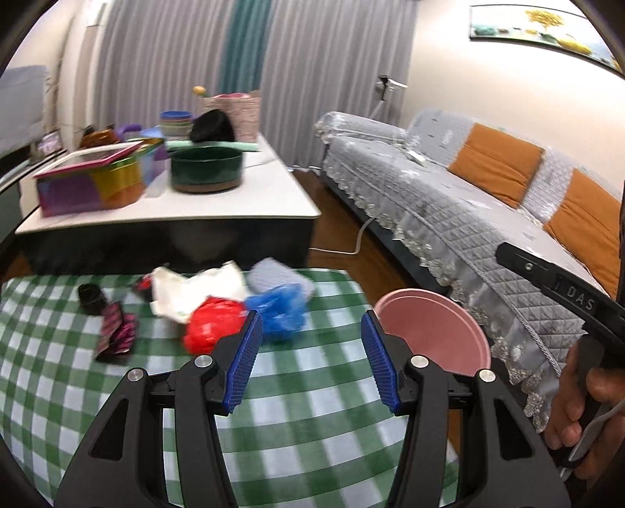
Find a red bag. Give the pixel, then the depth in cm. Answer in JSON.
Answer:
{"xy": [213, 326], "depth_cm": 23.2}

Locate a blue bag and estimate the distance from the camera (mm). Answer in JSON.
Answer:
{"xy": [279, 311], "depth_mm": 263}

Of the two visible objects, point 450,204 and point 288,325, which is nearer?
point 288,325

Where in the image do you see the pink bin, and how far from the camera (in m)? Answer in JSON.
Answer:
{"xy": [434, 332], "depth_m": 0.471}

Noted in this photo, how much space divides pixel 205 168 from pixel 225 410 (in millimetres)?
361

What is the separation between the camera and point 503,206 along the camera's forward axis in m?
0.796

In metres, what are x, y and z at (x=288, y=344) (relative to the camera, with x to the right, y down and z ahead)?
(-0.029, 0.108, 0.275)

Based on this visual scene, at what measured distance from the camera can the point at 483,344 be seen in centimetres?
35.3

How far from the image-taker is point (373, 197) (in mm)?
1094

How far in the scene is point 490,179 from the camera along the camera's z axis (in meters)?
0.935

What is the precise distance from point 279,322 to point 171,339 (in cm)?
13.7

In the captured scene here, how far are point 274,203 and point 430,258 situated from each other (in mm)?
620

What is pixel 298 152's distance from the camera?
2.068 m

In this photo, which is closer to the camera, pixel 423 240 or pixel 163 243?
pixel 163 243

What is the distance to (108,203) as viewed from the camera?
10.40 inches

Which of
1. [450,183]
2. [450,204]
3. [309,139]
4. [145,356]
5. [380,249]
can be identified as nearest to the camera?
[145,356]

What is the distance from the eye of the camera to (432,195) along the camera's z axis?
0.743 m

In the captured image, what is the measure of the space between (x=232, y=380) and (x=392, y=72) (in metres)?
2.616

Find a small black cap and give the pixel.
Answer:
(91, 298)

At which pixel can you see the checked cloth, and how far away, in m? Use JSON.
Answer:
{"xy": [297, 422], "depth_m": 0.194}

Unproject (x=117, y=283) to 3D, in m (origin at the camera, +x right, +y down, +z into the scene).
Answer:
(-0.304, 0.044, 0.281)

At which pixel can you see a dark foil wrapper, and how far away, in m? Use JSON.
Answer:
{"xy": [117, 334], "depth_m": 0.202}

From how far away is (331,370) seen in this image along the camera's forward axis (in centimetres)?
25.3
